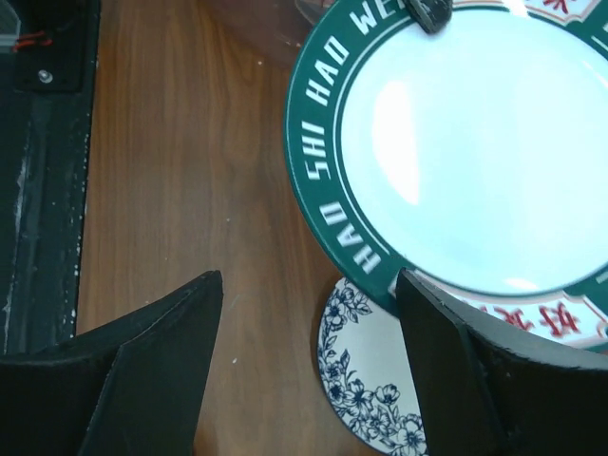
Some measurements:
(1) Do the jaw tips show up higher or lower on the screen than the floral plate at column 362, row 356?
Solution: higher
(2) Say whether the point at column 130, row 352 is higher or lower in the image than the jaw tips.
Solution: lower
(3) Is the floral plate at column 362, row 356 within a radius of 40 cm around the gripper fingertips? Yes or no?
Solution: yes
